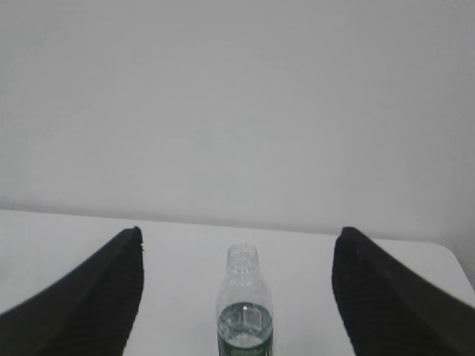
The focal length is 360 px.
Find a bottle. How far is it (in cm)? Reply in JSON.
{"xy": [245, 326], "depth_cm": 33.7}
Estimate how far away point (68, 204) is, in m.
0.675
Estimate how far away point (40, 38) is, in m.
0.529
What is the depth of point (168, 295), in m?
0.495
